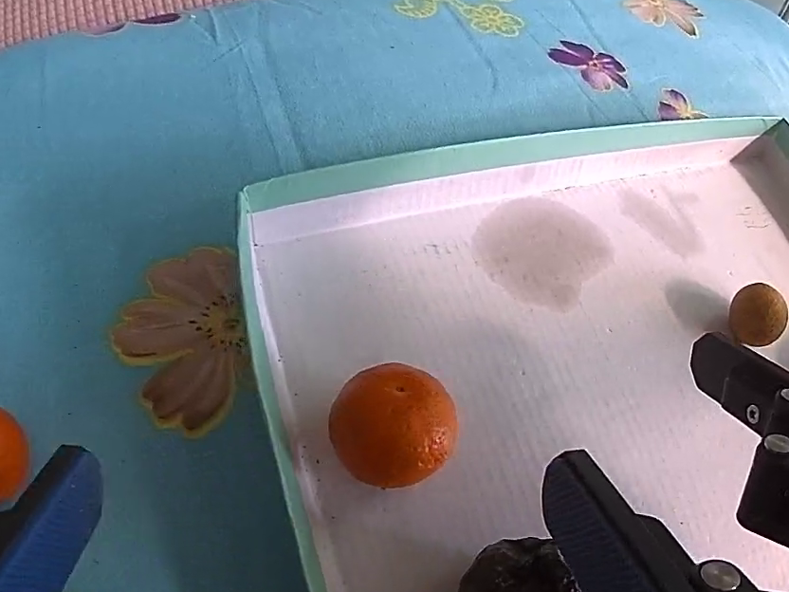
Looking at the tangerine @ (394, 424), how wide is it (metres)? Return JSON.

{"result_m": 0.034}

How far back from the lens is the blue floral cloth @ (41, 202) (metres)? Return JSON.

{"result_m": 0.228}

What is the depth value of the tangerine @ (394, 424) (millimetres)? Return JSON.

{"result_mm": 149}

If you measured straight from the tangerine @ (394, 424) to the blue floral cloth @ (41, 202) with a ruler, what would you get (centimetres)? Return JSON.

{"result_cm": 17.5}

